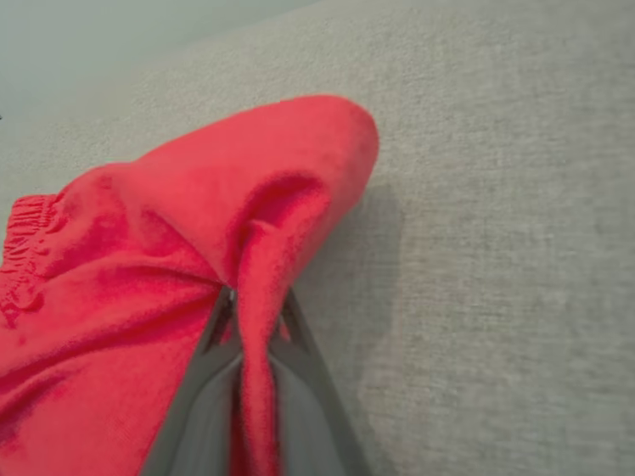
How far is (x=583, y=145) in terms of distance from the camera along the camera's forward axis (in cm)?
14.5

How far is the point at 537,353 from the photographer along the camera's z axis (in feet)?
0.366

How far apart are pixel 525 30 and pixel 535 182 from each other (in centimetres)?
9.0

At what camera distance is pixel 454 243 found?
0.447ft

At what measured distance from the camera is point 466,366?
0.374 ft

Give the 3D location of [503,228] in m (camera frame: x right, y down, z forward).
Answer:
(0.054, -0.002, 0.135)

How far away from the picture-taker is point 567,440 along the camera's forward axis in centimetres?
9.9

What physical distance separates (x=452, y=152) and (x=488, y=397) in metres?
0.086

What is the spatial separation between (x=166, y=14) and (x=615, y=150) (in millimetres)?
690

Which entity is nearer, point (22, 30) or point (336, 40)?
point (336, 40)

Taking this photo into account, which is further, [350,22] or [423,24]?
[350,22]

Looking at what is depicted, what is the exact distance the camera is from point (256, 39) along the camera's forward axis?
0.977 feet

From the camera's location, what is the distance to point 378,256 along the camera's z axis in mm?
141

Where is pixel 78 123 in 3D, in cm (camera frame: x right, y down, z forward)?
(-19.5, -9.5, 31.8)

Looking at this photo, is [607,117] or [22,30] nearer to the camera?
[607,117]

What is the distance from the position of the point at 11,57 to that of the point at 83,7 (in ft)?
0.846

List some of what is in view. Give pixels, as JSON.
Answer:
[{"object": "fabric", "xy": [103, 308]}]

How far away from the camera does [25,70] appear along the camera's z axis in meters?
0.783
